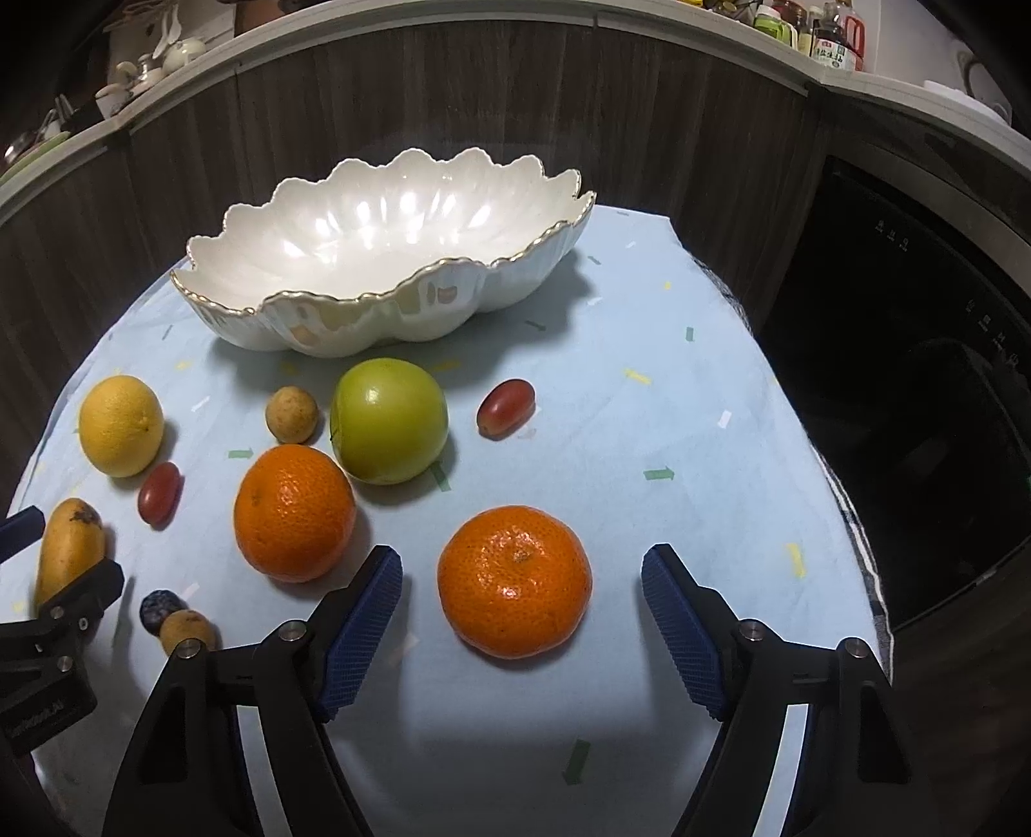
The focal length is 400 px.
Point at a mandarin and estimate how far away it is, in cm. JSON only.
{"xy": [513, 573], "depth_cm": 9.8}
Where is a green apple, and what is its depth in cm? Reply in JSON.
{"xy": [388, 414], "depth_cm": 12.6}
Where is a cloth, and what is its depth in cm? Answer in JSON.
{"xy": [664, 428], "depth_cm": 17.3}
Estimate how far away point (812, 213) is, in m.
0.436
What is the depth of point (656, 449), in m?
0.166
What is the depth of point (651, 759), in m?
0.089
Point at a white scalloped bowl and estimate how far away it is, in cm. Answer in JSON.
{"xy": [352, 259], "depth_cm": 26.8}
